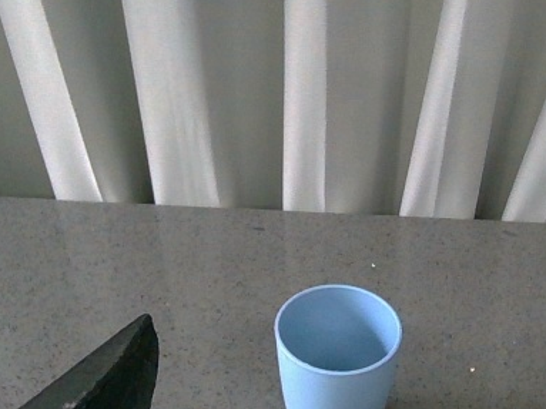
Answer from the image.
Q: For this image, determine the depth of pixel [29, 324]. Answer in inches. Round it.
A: Close to 20 in.
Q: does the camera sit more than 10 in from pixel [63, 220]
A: Yes
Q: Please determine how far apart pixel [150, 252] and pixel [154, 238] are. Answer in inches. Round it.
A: Straight line: 1 in.
